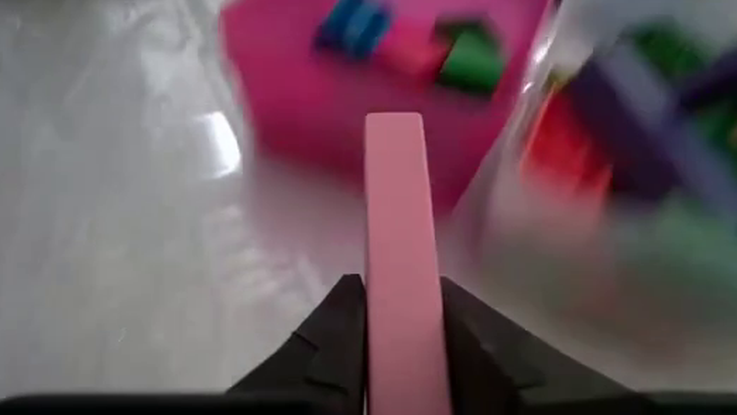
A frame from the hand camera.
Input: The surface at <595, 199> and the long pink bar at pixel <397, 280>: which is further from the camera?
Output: surface at <595, 199>
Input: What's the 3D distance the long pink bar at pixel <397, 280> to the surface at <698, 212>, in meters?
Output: 0.112
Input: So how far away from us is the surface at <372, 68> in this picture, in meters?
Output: 0.252
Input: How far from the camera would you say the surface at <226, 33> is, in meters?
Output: 0.189
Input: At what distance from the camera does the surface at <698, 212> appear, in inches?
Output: 5.7
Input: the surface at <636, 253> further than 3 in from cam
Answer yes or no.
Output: yes
